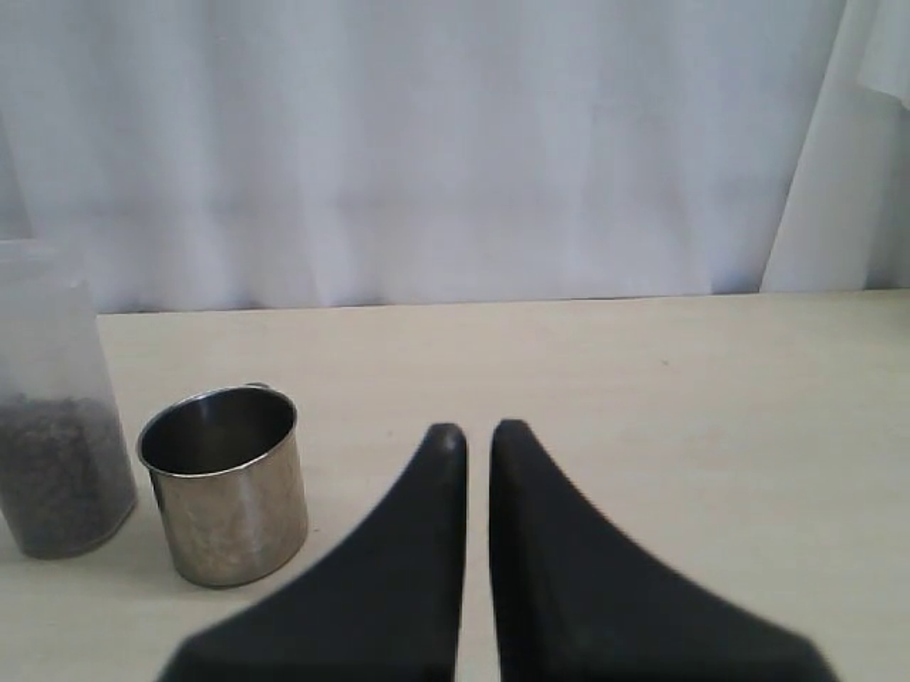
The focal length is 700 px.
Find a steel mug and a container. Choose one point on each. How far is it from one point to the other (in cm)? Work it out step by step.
Steel mug: pixel (219, 455), depth ≈ 44.1 cm
Container: pixel (67, 489), depth ≈ 40.1 cm
Offset in the image plane ≈ 7.3 cm
Depth offset = 44.1 - 40.1 = 4.0 cm
Distance = √(offset in the image plane² + depth offset²) = √(7.3² + 4.0²) = 8.3 cm
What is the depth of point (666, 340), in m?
0.66
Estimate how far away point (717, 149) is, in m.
0.68
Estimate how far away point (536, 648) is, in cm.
6.1
